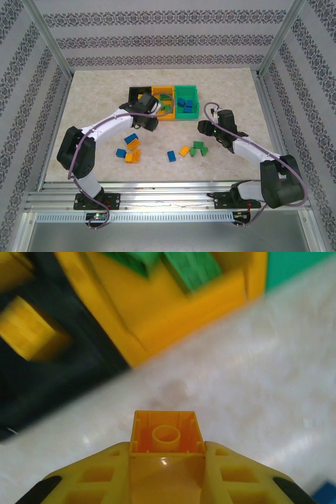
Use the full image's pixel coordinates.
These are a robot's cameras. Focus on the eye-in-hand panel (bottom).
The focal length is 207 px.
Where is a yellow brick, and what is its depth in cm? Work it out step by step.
Location: (29, 330)
Edge pixels: (16, 352), (43, 318)
Span in the image = sqrt((43 - 16)^2 + (352 - 318)^2) = 43 px
Physical span: about 3.3 cm
Depth = focal length * physical span / span in the image = 207 * 3.3 / 43 = 15.9 cm
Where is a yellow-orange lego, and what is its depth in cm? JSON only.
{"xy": [167, 433], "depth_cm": 9.6}
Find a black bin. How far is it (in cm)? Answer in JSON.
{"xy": [58, 383], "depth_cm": 15.1}
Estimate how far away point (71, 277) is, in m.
0.12
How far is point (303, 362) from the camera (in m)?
0.19
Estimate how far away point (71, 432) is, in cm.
19.3
